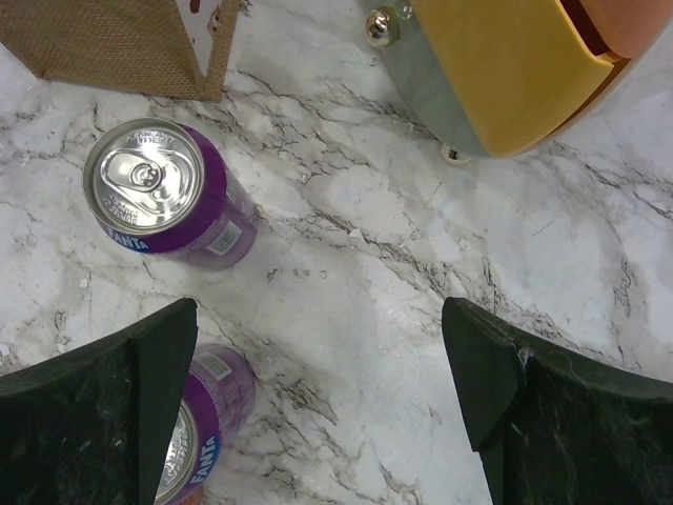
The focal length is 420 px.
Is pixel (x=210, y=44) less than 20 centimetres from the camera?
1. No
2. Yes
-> 1.
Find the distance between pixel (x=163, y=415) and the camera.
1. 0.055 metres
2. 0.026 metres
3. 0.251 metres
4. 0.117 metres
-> 4.
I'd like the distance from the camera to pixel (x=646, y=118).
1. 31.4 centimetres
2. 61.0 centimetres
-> 1.
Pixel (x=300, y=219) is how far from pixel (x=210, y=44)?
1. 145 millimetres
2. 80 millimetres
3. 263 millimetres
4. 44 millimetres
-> 1.
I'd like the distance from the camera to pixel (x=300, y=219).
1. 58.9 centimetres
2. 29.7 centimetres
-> 2.
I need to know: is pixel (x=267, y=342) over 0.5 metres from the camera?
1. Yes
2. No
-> 2.
